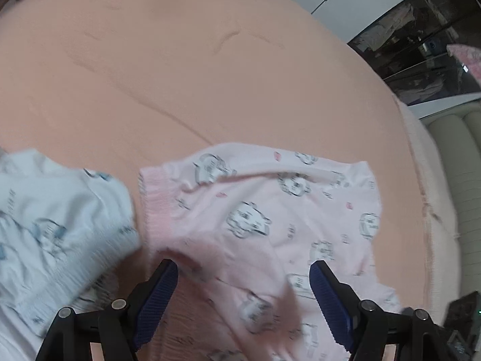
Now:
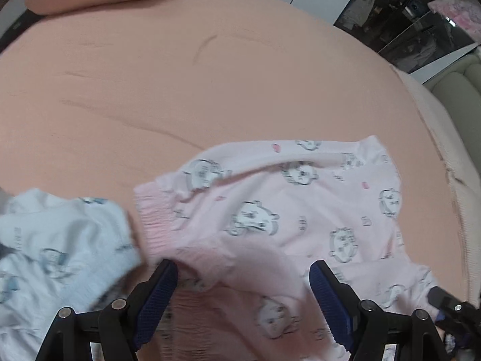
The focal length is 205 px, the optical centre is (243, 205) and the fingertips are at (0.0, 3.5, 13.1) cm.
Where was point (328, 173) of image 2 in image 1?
[318, 189]
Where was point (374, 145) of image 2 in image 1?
[364, 170]
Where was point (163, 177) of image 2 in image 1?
[171, 164]
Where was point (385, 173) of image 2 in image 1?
[369, 198]
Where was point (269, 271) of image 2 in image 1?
[260, 271]
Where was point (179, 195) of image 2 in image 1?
[185, 185]
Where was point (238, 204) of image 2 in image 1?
[236, 203]
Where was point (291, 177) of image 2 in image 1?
[286, 186]
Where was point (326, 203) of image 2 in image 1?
[313, 217]
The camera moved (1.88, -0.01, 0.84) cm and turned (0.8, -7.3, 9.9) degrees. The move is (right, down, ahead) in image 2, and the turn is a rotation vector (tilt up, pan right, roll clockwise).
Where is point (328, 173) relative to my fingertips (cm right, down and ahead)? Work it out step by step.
Same point in image 1: (318, 189)
Lens distortion: too large to triangulate
Depth ≈ 20.1 cm
Right of the camera ≈ 8.9 cm
Down from the camera ≈ -3.3 cm
Offset = (right, down, depth) - fingertips = (8.9, -3.3, 20.1) - (0.0, 3.5, 13.1) = (8.9, -6.8, 7.0) cm
If I closed now, would that point be between the fingertips? no
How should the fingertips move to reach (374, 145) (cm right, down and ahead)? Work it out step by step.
Same point in image 1: (364, 170)
Lens distortion: too large to triangulate
Depth ≈ 23.6 cm
Right of the camera ≈ 18.4 cm
Down from the camera ≈ -8.4 cm
Offset = (right, down, depth) - fingertips = (18.4, -8.4, 23.6) - (0.0, 3.5, 13.1) = (18.4, -11.9, 10.5) cm
If I closed now, would that point be between the fingertips? no
